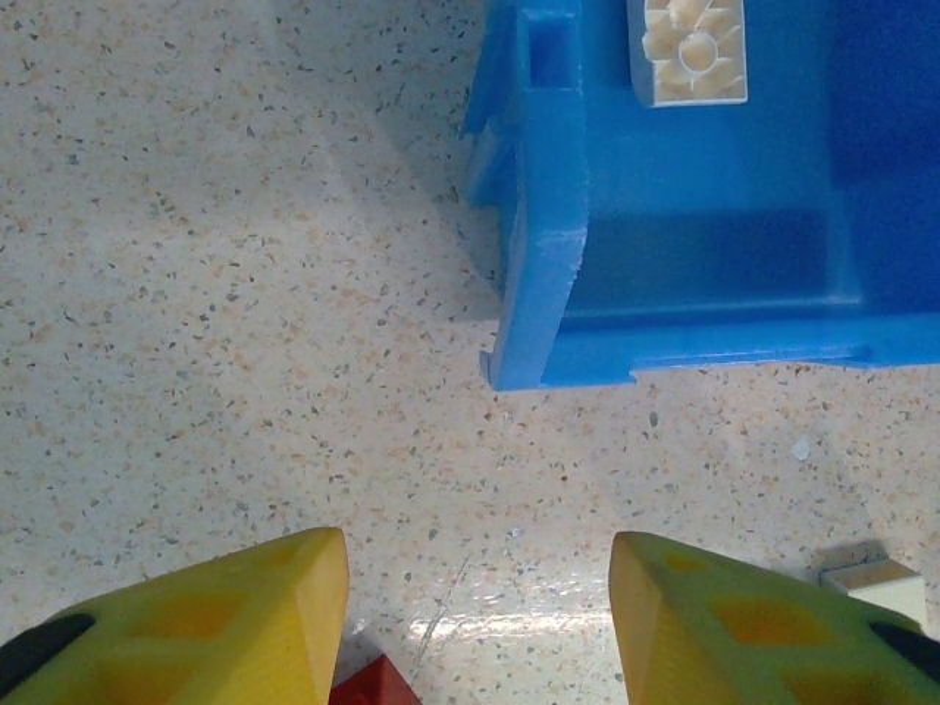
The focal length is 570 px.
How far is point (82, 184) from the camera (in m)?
0.194
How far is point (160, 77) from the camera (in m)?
0.194
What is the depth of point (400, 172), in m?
0.204
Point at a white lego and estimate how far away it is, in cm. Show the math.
Location: (686, 43)
Endpoints: (631, 54), (745, 49)
Size in the image = sqrt((745 - 631)^2 + (54 - 49)^2) = 114 px
Actual size: about 3.7 cm
Depth = focal length * actual size / size in the image = 570 * 3.7 / 114 = 18.5 cm
